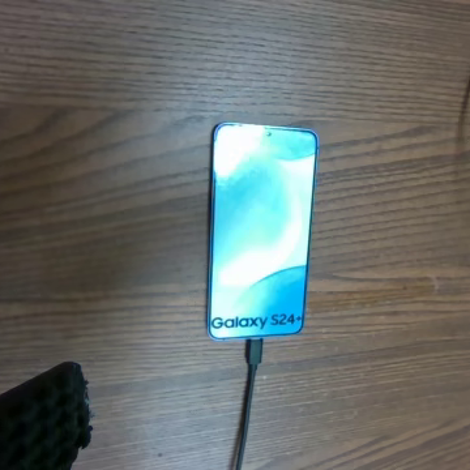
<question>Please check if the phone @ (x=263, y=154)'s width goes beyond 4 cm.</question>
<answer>yes</answer>
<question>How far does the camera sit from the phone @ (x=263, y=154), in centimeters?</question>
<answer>approximately 29.9 cm</answer>
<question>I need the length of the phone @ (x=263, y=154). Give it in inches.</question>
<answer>approximately 6.2 in</answer>
